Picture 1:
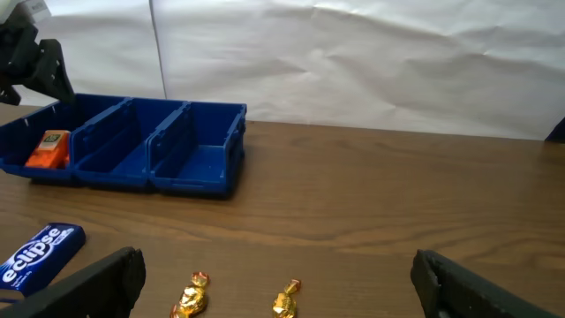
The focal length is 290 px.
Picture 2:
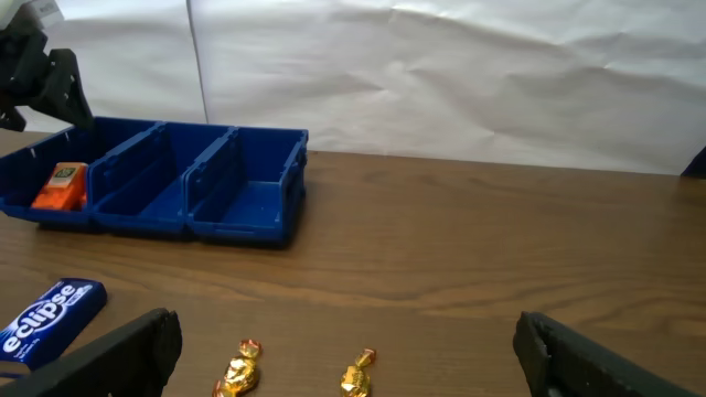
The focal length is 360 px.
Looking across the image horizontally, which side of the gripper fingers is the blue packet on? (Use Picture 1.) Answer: Left
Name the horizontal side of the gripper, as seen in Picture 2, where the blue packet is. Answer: Left
